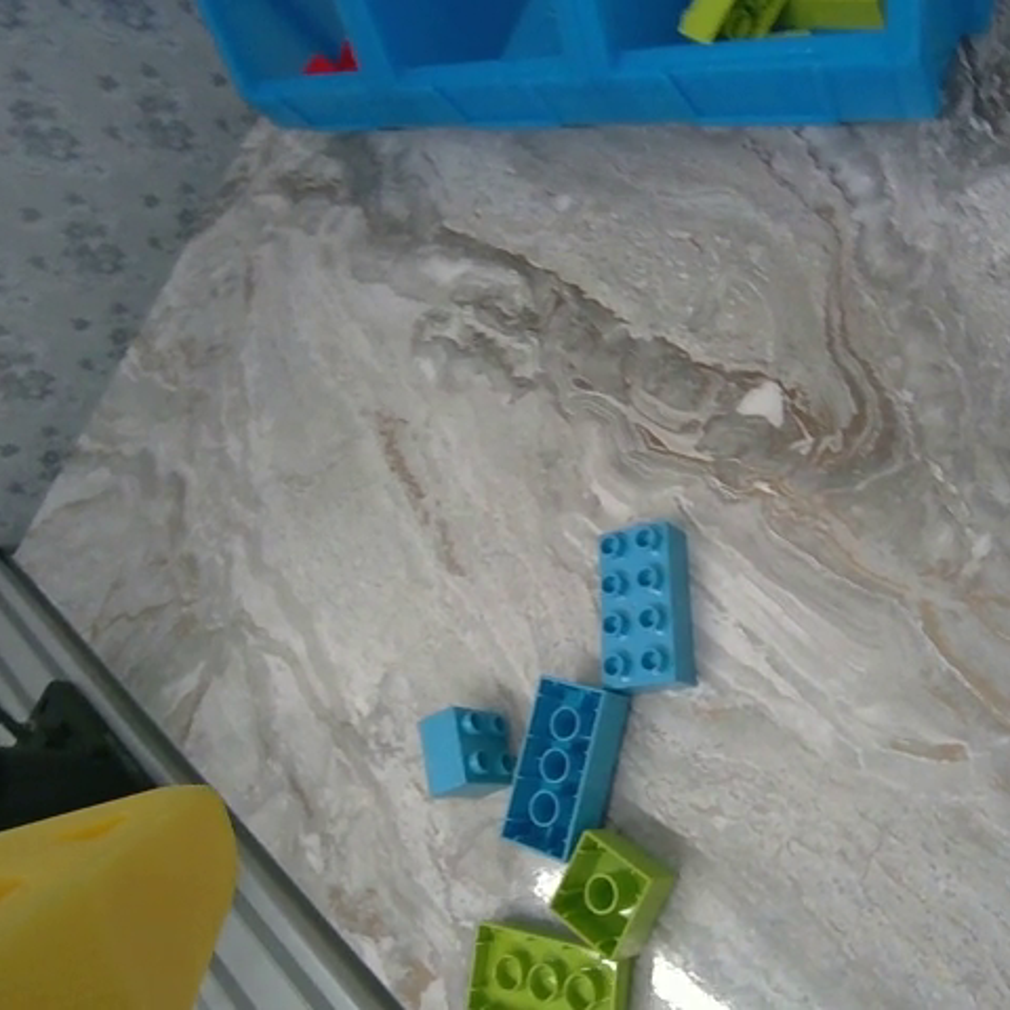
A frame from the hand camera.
width across the light blue brick near (644, 558): 1.4 inches.
estimated width of the square green brick near (611, 895): 1.4 inches.
the light blue brick near (644, 558) estimated length: 2.6 inches.
true distance the light blue brick near (644, 558) to the square green brick near (611, 895): 4.9 inches.
